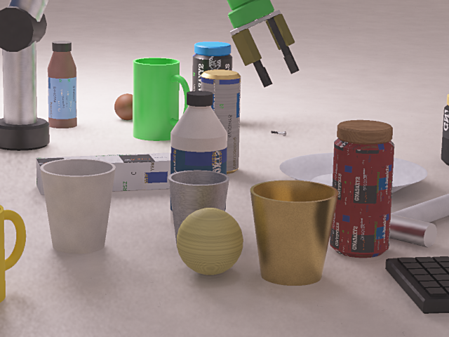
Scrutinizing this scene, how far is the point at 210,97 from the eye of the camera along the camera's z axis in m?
1.427

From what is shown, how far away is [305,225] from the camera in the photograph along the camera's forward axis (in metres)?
1.231

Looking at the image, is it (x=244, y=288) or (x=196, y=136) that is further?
(x=196, y=136)

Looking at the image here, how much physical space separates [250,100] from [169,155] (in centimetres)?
60.8

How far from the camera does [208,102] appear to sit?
1.426 m

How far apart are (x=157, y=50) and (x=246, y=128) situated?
0.820m

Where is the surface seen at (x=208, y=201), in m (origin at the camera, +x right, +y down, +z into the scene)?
(-0.017, 0.035, 1.333)

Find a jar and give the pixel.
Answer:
(363,188)

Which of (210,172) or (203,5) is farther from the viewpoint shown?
(203,5)

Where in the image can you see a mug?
[156, 97]

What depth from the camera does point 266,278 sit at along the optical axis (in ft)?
4.156

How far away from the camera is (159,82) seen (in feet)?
6.105

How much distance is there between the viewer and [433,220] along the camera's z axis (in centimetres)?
147.5

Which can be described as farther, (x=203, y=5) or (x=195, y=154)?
(x=203, y=5)

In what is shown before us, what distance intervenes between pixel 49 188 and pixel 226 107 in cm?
40.1

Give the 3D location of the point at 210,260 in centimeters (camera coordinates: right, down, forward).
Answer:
(-1.4, 9.1, 125.0)

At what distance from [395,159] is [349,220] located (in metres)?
0.384

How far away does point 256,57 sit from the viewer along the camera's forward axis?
172.2 centimetres

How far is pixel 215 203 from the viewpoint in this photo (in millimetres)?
1338
